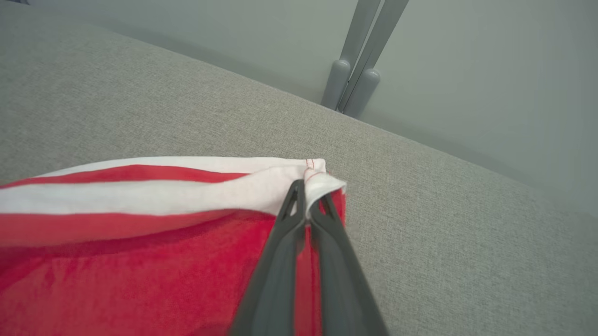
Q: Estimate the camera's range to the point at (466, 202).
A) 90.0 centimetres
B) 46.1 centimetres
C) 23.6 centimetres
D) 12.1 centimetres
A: C
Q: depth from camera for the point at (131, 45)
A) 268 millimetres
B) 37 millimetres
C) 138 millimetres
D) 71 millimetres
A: A
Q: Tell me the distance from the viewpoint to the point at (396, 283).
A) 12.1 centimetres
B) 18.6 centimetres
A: B
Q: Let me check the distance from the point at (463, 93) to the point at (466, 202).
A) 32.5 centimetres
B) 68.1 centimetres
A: A
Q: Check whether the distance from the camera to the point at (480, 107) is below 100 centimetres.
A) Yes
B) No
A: A
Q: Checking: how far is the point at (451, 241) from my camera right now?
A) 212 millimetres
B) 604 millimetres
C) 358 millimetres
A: A
